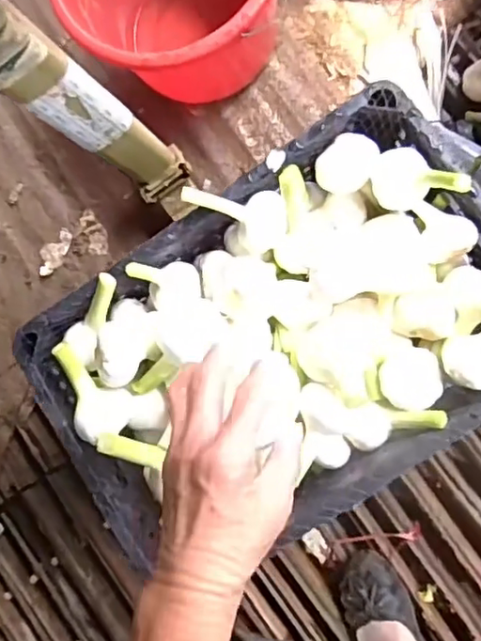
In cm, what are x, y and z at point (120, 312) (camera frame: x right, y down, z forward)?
(-12.5, -0.9, 62.7)

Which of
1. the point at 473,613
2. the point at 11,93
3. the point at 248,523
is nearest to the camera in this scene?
the point at 248,523

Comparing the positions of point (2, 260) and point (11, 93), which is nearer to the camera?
point (11, 93)

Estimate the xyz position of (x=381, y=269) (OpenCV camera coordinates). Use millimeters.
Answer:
(136, -50, 576)

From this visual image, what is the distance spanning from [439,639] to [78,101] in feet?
2.726

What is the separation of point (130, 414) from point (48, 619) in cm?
56.7

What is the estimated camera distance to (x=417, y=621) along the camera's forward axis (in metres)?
0.842

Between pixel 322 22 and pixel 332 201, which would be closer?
pixel 332 201

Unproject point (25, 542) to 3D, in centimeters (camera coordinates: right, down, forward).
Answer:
(-33.6, 34.5, 96.3)

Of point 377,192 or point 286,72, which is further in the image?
point 286,72

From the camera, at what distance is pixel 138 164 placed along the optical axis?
2.327ft

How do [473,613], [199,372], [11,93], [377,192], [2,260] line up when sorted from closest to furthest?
[199,372]
[11,93]
[377,192]
[473,613]
[2,260]

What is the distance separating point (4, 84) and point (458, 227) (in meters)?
0.406

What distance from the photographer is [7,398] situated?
0.944 metres

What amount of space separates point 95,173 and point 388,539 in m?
0.690

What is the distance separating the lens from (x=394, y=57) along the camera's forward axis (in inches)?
33.44

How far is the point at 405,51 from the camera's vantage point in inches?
33.28

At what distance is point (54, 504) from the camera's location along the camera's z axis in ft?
3.152

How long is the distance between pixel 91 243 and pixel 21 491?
0.403 metres

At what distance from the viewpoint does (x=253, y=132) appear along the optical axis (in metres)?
0.890

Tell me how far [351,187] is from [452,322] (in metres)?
0.157

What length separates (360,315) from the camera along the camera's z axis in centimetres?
57.2

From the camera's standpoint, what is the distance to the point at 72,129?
0.564 meters
